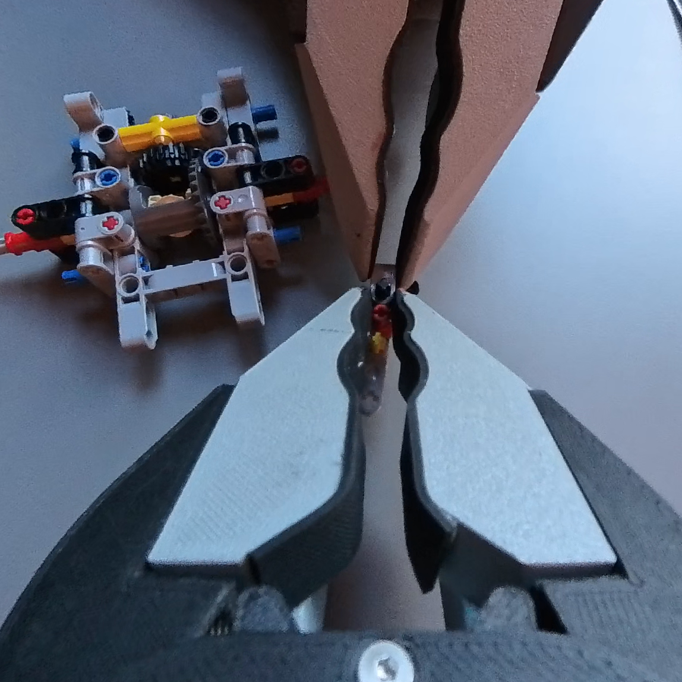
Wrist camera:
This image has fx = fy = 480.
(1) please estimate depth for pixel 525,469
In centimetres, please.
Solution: roughly 7.6 centimetres
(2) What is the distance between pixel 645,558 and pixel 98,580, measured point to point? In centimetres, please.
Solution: roughly 7.2 centimetres
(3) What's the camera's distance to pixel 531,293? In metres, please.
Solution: roughly 0.162 metres
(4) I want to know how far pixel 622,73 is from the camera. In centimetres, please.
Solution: roughly 18.8 centimetres
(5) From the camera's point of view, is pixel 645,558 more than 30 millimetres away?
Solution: yes
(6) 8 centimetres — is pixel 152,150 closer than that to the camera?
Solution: no
